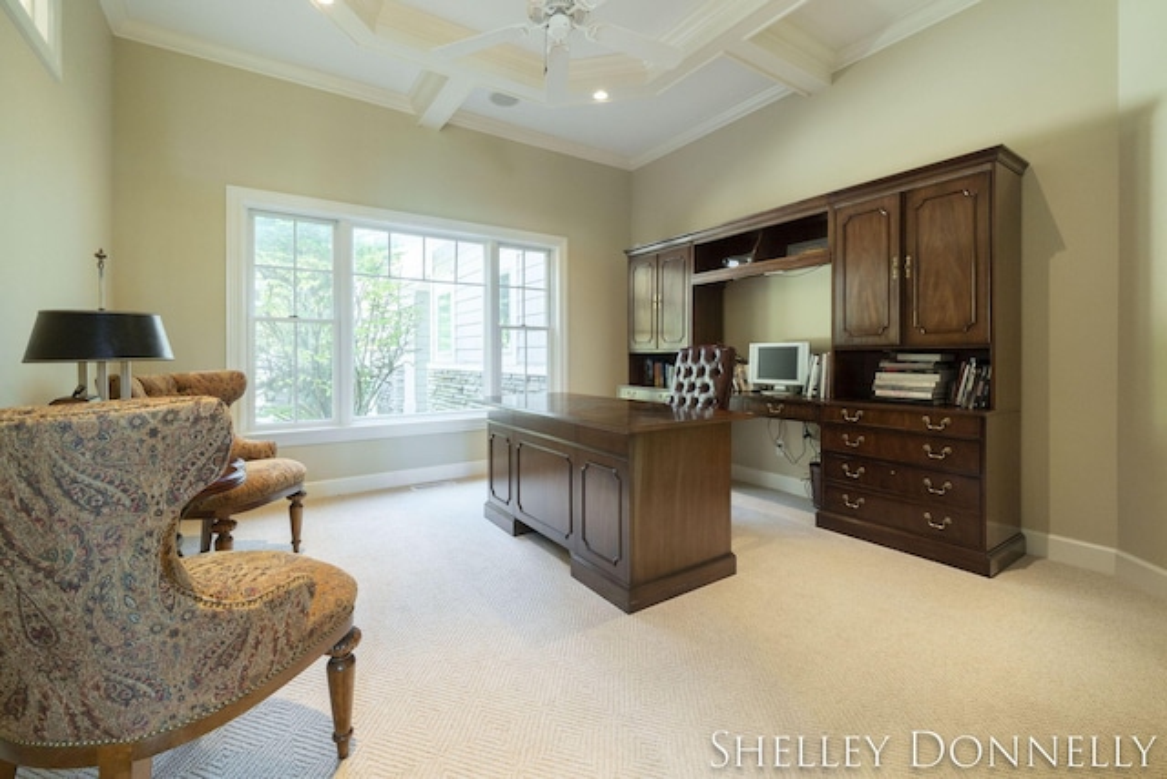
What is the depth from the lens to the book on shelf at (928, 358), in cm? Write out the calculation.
Edges: (893, 357), (954, 358)
Real size across the line of sight ≈ 38.2 cm
Size in the image = √((954 − 893)² + (358 − 357)²) = 61 px
Focal length ≈ 490 px
Depth = focal length × real size ÷ size in the image = 490 × 38.2 ÷ 61 = 306.9 cm
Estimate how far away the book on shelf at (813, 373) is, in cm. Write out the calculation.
Edges: (821, 353), (810, 398)
Real size across the line of sight ≈ 34.1 cm
Size in the image = √((821 − 810)² + (398 − 353)²) = 46 px
Depth = focal length × real size ÷ size in the image = 490 × 34.1 ÷ 46 = 363.2 cm
